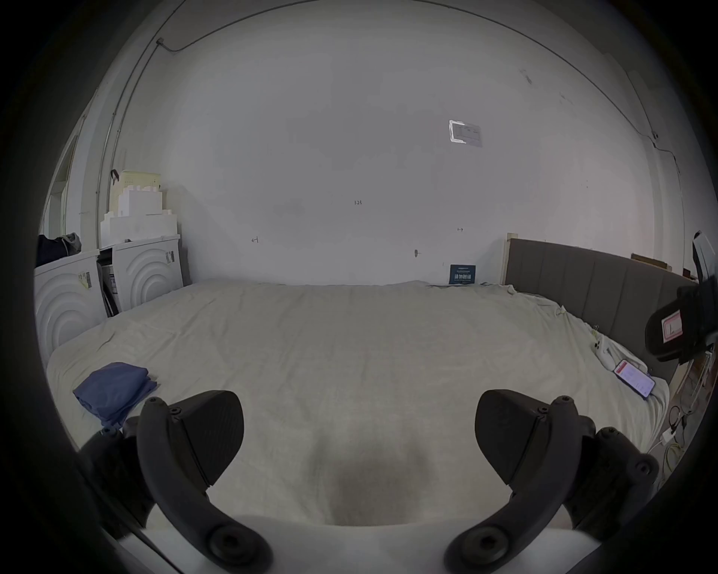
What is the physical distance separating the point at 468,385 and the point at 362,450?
25.3 centimetres

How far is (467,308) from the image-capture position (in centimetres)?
75.5

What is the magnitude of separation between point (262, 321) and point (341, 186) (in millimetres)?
852

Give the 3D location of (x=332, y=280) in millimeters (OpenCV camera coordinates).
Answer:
(-160, -45, 1245)

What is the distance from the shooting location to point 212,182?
1.095 meters

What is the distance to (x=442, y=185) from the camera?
1083 millimetres

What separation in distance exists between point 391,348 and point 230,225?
1256 mm

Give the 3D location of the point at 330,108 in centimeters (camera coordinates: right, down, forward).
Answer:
(-17.9, -107.9, 96.9)

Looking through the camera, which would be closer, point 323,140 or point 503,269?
point 323,140

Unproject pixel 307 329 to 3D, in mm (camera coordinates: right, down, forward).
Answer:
(-153, 125, 608)

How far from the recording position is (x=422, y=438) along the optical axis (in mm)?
267

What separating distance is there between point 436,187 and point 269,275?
1.142 m

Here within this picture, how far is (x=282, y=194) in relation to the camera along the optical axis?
1123mm

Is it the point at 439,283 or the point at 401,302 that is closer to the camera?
the point at 401,302

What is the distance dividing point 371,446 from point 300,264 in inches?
43.47

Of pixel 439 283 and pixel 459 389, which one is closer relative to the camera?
pixel 459 389

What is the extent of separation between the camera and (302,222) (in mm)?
1166

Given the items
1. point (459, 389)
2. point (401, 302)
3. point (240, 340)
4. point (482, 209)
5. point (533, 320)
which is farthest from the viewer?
point (482, 209)

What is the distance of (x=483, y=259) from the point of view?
3.880 feet

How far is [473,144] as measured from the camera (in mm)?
995

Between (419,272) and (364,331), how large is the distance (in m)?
0.731

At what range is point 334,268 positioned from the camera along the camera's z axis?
4.027 ft

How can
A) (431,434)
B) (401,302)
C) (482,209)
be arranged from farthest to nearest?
(482,209) > (401,302) > (431,434)
